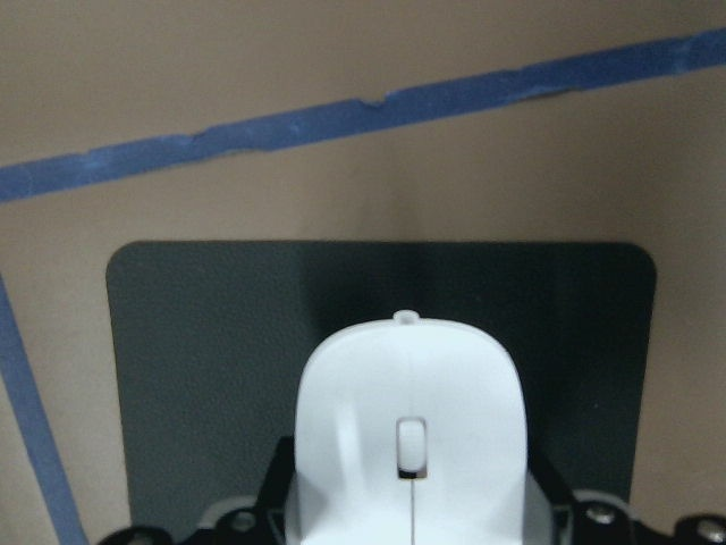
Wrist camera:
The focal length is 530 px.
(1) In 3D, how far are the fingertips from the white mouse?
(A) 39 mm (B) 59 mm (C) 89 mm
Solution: (A) 39 mm
